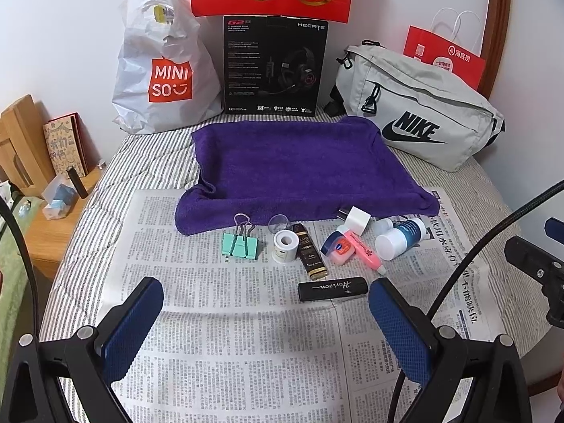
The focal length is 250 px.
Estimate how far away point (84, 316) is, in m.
0.217
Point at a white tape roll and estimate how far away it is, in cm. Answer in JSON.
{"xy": [286, 241], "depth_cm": 28.5}
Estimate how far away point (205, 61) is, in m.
0.397
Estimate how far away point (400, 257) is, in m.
0.296
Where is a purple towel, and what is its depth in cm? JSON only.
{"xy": [260, 170], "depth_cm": 39.6}
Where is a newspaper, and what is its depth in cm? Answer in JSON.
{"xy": [237, 366], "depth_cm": 20.2}
